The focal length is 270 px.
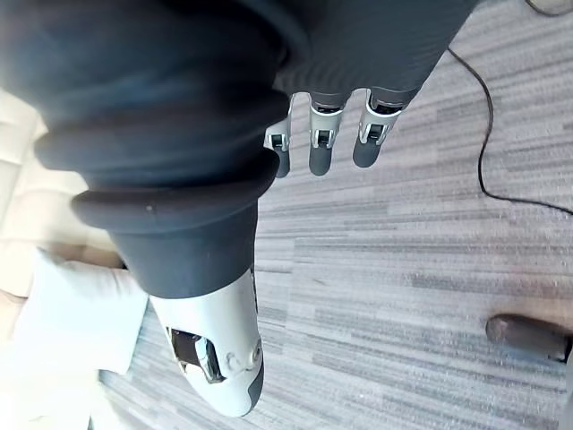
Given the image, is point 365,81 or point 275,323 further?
point 275,323

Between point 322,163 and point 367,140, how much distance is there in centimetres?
3.7

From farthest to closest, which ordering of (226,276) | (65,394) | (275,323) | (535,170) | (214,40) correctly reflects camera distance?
(65,394) → (275,323) → (535,170) → (226,276) → (214,40)

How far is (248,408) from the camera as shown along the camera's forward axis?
0.085 m

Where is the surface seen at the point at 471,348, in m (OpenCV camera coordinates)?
(0.381, 0.243, 0.532)

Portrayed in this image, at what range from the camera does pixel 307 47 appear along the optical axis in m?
0.066

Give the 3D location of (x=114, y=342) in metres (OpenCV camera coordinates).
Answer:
(-0.675, 0.481, 1.103)

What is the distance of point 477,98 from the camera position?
0.608 metres

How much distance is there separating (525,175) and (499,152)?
0.067 meters

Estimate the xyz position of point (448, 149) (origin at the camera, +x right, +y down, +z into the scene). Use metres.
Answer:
(0.391, -0.175, 0.621)

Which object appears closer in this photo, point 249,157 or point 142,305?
point 249,157

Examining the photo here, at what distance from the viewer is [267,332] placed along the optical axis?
31.14 inches

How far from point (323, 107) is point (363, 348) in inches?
24.93

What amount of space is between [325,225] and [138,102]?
733mm

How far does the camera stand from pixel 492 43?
2.006 feet

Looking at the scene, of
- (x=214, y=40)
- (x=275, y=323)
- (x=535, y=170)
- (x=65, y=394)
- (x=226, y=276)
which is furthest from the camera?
(x=65, y=394)

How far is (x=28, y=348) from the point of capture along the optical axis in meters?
0.923

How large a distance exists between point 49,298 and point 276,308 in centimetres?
87.0

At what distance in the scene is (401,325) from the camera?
605 mm

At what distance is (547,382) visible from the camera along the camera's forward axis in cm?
46.4

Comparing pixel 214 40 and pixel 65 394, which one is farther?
pixel 65 394

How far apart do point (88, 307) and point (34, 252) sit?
291 millimetres

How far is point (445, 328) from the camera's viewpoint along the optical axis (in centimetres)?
56.2
